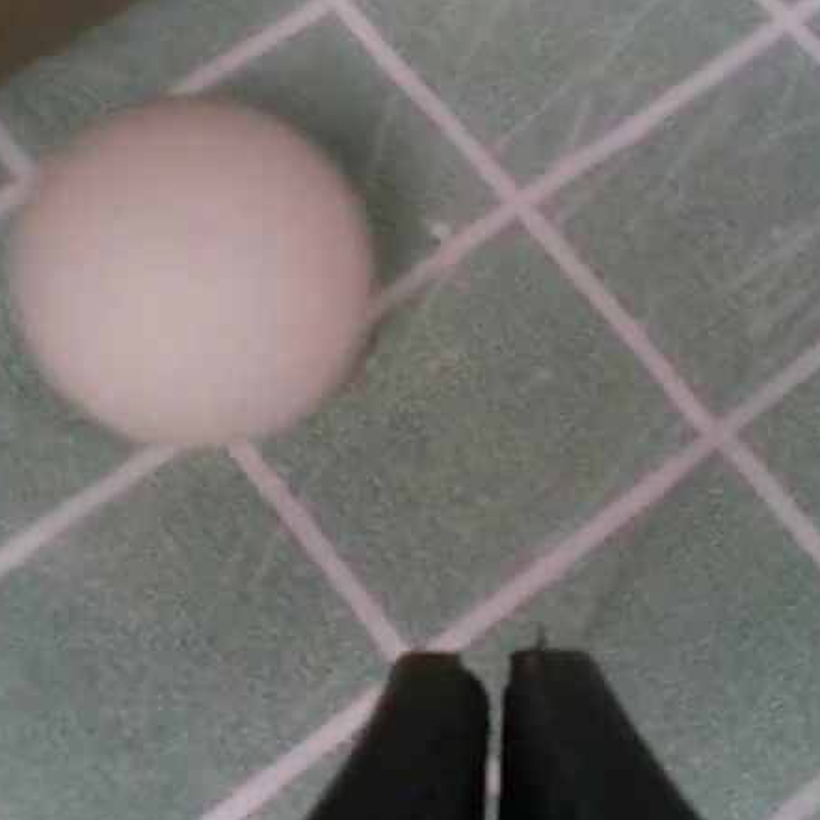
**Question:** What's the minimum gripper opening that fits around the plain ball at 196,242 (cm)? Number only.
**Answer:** 4.0

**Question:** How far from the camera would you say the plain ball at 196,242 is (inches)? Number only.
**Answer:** 7.1

